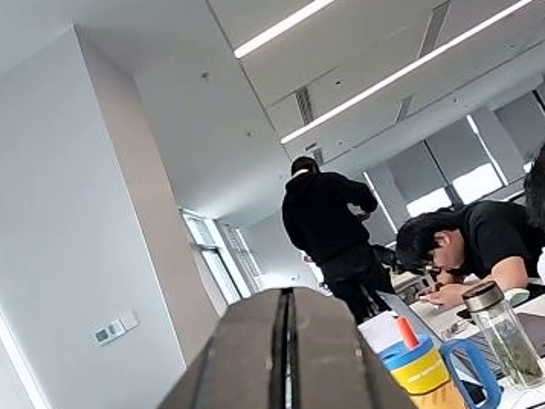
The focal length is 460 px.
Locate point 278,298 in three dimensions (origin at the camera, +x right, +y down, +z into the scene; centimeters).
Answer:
(0.1, 1.8, 8.6)

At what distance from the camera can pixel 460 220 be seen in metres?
1.665

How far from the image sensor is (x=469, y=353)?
1.816ft

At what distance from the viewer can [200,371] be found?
0.068m

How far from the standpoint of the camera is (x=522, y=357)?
752mm

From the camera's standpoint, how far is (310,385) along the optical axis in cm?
6.2

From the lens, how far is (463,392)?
1.745 feet

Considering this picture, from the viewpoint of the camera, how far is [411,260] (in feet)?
5.627

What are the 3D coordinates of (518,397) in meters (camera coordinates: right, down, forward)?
(0.403, 0.315, 0.715)

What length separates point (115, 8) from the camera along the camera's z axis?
8.477 feet

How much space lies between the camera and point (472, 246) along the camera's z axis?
157.1cm

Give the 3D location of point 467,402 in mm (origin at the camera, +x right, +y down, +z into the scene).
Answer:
(237, 239, 530)
